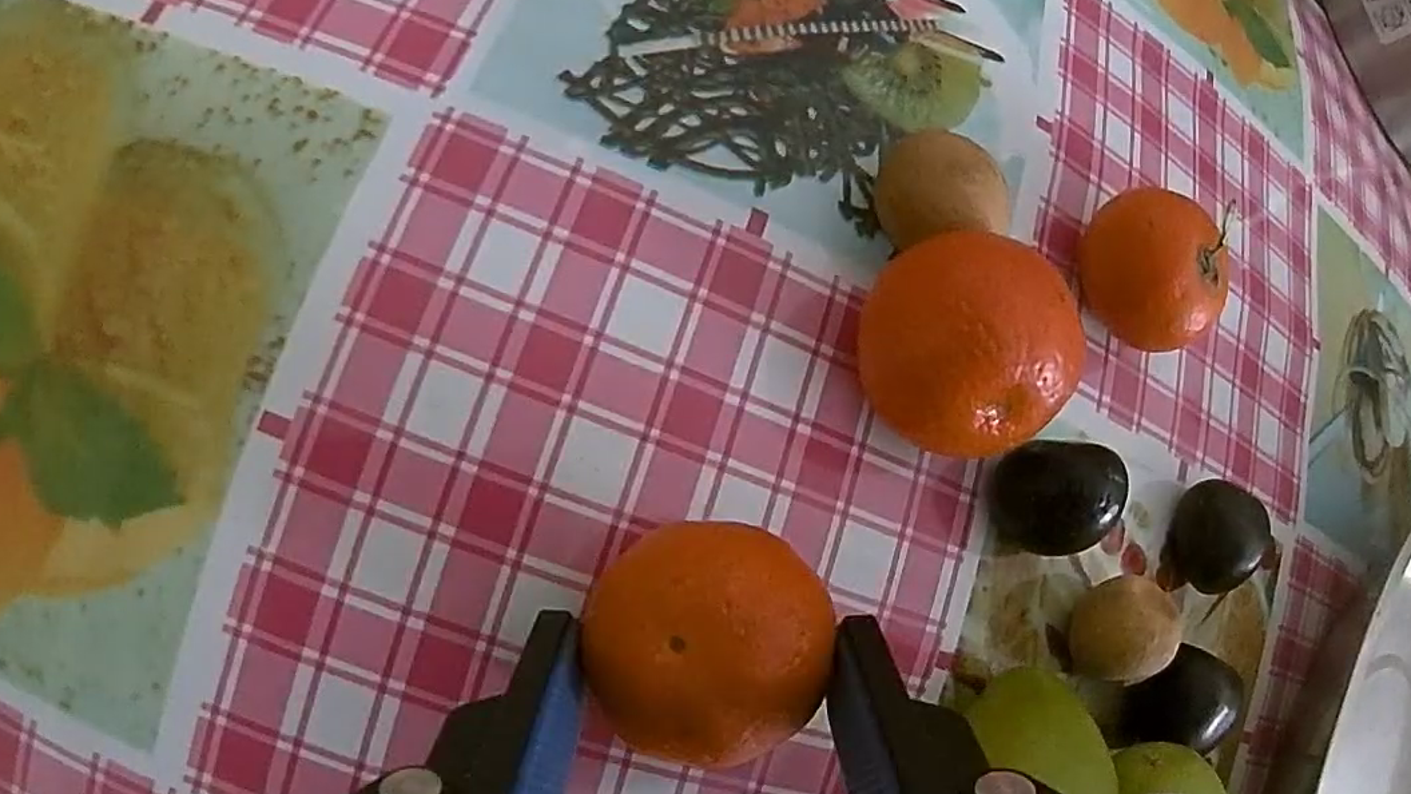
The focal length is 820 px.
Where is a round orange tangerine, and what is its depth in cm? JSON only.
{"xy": [706, 638], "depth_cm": 10.4}
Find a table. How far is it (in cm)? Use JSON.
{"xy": [466, 332], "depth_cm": 12.8}
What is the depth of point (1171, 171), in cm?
18.9
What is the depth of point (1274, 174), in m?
0.211
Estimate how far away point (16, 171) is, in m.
0.103
